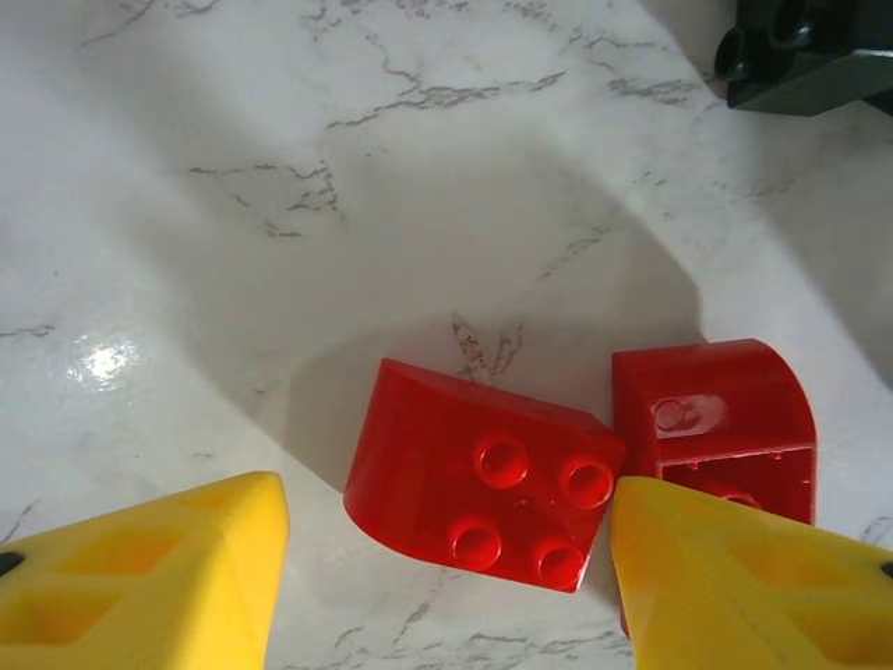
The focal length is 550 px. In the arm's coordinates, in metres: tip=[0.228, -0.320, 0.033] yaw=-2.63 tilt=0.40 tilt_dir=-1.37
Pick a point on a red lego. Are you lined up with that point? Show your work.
Red lego: pixel (482, 478)
Going straight down, the gripper lands at: (448, 498)
Gap right in the picture ≈ 0.006 m
Gap up in the picture ≈ 0.005 m
Picture right, in the arm's axes = (cos(yaw), sin(yaw)) = (cos(-2.63), sin(-2.63)) = (-0.872, -0.490)
Picture up, in the arm's axes = (-sin(yaw), cos(yaw)) = (0.490, -0.872)
Move = gap right * picture right + gap up * picture up = 0.006 * (-0.872, -0.490) + 0.005 * (0.490, -0.872) = (-0.003, -0.007) m
New position = tip + move = (0.228, -0.320) + (-0.003, -0.007) = (0.225, -0.327) m
Length of the move = sqrt((-0.003)^2 + (-0.007)^2) = 0.008 m
Lined up (within 0.02 m)? 0.008 < 0.02, so yes
